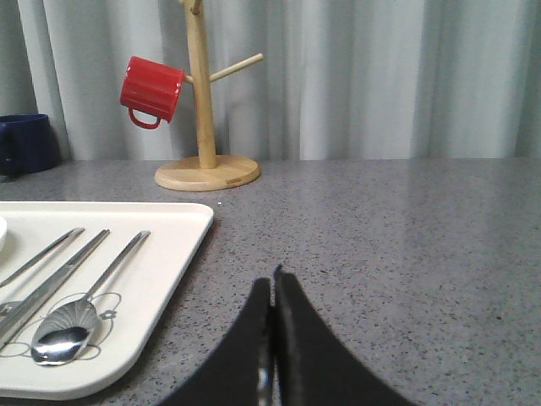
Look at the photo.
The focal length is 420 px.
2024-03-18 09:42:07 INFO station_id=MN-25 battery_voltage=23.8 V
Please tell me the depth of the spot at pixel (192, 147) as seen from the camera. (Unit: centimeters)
Roughly 70.2 centimetres
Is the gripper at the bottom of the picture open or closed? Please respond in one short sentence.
The gripper appears to be closed.
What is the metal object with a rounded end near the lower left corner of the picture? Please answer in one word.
Spoon
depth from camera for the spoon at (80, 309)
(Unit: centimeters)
Roughly 28.2 centimetres
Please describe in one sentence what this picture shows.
The picture shows a speckled grey surface with a white tray of metal utensils on the left, a red mug hanging on a wooden stand behind it, a dark blue object at the left edge, and a pale curtain in the background.
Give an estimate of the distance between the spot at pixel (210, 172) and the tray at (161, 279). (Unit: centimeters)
Roughly 26.2 centimetres
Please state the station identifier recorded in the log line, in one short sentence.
The station identifier is MN-25.
